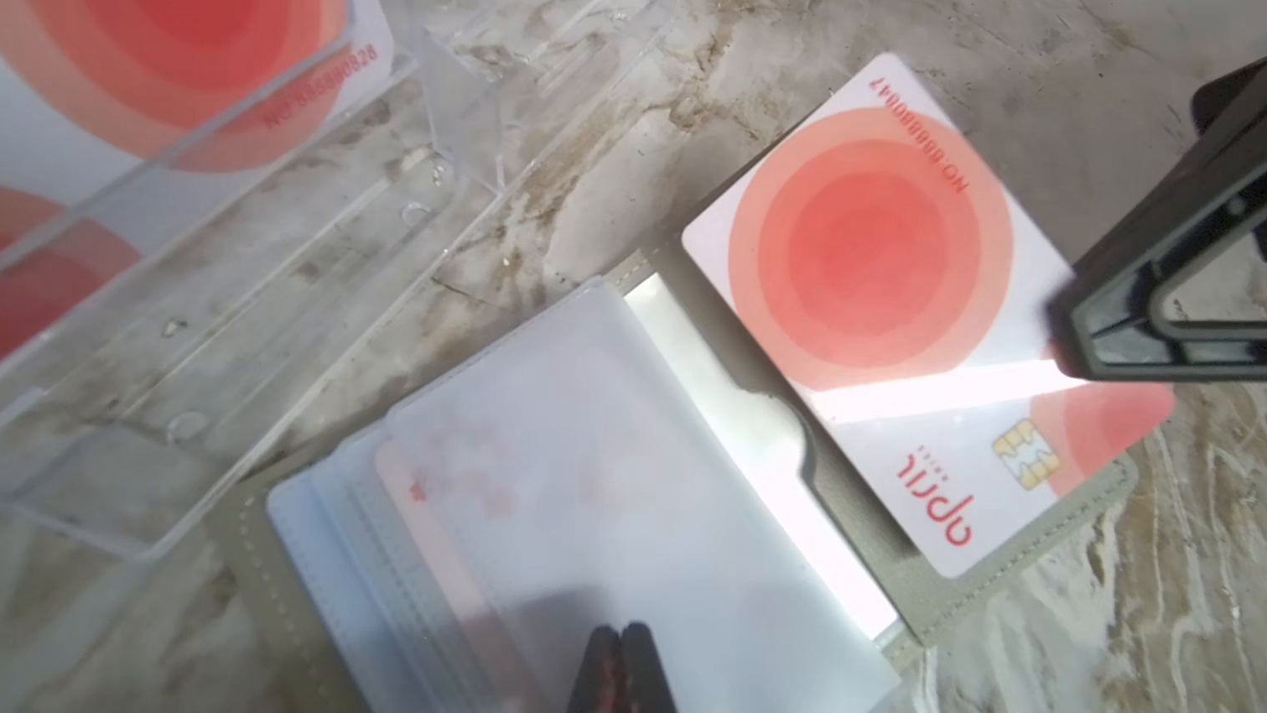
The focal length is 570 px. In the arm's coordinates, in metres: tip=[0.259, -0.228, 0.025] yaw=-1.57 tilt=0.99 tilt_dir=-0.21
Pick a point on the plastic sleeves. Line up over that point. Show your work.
Plastic sleeves: pixel (609, 474)
Where the gripper would land: (595, 655)
Gap right in the picture ≈ -0.002 m
Gap up in the picture ≈ 0.029 m
Picture right, in the arm's axes = (cos(yaw), sin(yaw)) = (cos(-1.57), sin(-1.57)) = (0.001, -1.000)
Picture up, in the arm's axes = (-sin(yaw), cos(yaw)) = (1.000, 0.001)
Move = gap right * picture right + gap up * picture up = -0.002 * (0.001, -1.000) + 0.029 * (1.000, 0.001) = (0.029, 0.002) m
New position = tip + move = (0.259, -0.228) + (0.029, 0.002) = (0.288, -0.226) m
Length of the move = sqrt(0.029^2 + 0.002^2) = 0.029 m
Lined up already (within 0.02 m)? 0.029 >= 0.02, so no
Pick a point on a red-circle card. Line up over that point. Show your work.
Red-circle card: pixel (870, 249)
Where the gripper would land: (595, 655)
Gap right in the picture ≈ 0.043 m
Gap up in the picture ≈ 0.067 m
Picture right, in the arm's axes = (cos(yaw), sin(yaw)) = (cos(-1.57), sin(-1.57)) = (0.001, -1.000)
Picture up, in the arm's axes = (-sin(yaw), cos(yaw)) = (1.000, 0.001)
Move = gap right * picture right + gap up * picture up = 0.043 * (0.001, -1.000) + 0.067 * (1.000, 0.001) = (0.067, -0.043) m
New position = tip + move = (0.259, -0.228) + (0.067, -0.043) = (0.326, -0.271) m
Length of the move = sqrt(0.067^2 + (-0.043)^2) = 0.080 m
Lined up already (within 0.02 m)? 0.080 >= 0.02, so no
